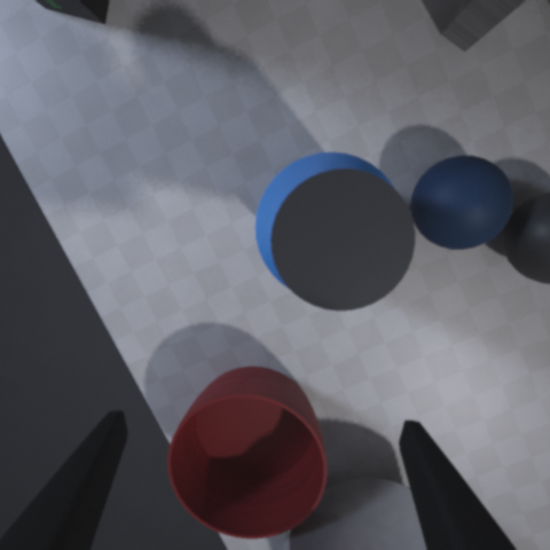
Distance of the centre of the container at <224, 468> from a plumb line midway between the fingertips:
6.5 centimetres
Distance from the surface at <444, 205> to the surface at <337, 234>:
9.8 centimetres
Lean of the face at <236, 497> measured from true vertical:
6 degrees
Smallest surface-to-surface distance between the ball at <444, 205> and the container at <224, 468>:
9.3 centimetres
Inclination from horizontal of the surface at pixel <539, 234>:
48 degrees
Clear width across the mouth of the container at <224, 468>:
6.9 centimetres
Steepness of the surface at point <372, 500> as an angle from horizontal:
90 degrees
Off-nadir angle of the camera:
11 degrees
